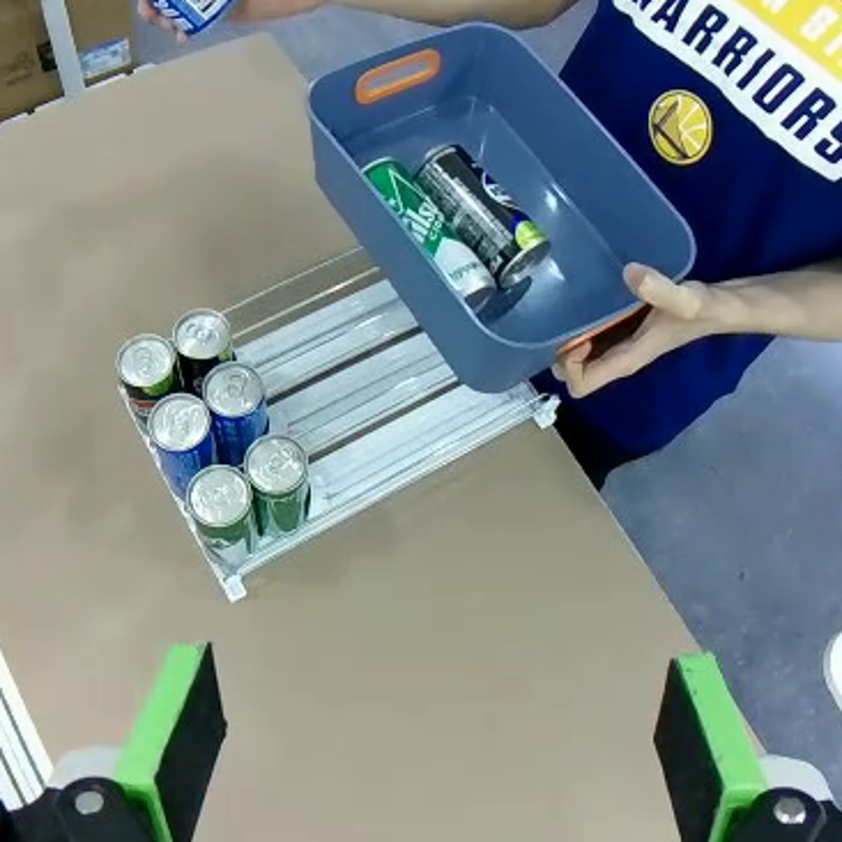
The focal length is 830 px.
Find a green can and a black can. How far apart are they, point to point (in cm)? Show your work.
Green can: pixel (277, 465), depth ≈ 65.7 cm
Black can: pixel (486, 217), depth ≈ 59.5 cm
Difference in the image plane ≈ 24.7 cm
Depth difference = 65.7 - 59.5 = 6.2 cm
Straight-line distance = √(difference in the image plane² + depth difference²) = √(24.7² + 6.2²) = 25.5 cm
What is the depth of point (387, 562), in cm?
77.9
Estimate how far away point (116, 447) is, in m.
0.79
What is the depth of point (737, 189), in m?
0.63
